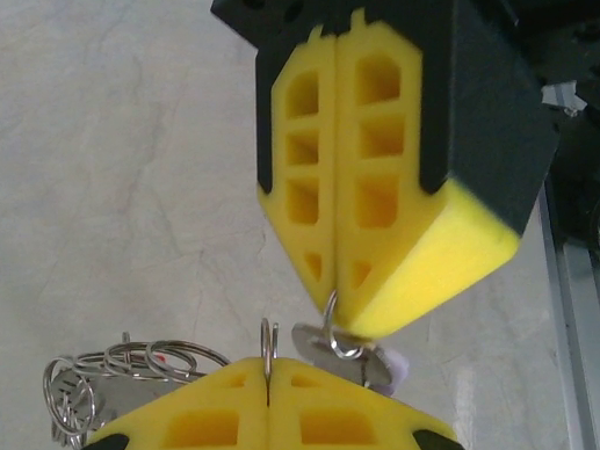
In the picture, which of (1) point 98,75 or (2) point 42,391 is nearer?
(2) point 42,391

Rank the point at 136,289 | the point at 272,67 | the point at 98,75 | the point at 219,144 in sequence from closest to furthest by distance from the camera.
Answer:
1. the point at 272,67
2. the point at 136,289
3. the point at 219,144
4. the point at 98,75

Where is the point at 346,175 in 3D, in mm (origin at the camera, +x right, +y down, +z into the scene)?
(9, -10, 93)

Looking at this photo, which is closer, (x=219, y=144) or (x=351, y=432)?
(x=351, y=432)

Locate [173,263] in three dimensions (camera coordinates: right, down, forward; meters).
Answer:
(-0.101, 0.031, 0.359)

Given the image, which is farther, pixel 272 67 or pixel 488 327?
pixel 488 327

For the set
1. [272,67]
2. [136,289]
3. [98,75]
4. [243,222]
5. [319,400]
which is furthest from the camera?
[98,75]

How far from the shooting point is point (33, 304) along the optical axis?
1.061 feet

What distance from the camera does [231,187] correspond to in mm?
416

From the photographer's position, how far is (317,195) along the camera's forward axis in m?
0.105

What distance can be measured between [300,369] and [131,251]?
308 millimetres

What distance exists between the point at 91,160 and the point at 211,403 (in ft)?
1.312

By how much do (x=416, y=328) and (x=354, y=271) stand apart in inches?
10.92

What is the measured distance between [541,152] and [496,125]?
2.4 cm

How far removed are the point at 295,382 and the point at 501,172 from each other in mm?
56

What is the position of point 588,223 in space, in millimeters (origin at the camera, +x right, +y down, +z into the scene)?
(254, -2, 419)

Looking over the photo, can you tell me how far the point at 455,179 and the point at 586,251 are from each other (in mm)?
410

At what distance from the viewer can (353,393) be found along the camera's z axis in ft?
0.251

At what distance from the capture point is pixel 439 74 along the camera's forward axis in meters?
0.078

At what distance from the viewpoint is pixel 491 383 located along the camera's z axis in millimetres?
332

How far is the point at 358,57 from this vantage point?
0.089 metres

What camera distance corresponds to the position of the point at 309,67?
0.323 feet

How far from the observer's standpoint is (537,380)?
1.108 feet
